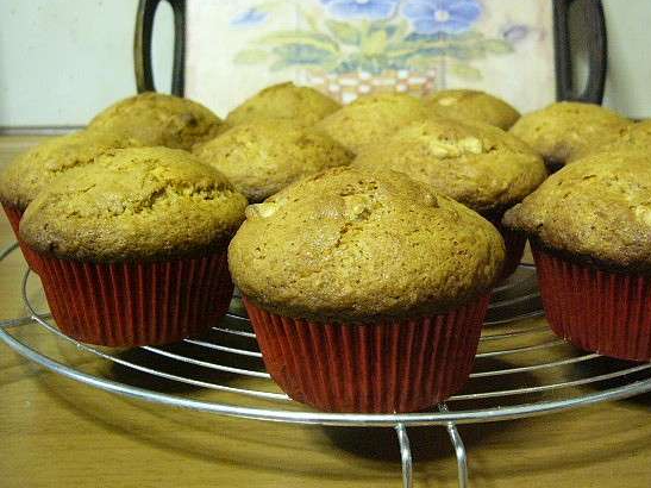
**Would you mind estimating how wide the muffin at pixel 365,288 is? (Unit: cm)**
7.5 cm

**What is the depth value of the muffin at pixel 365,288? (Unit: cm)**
30.2 cm

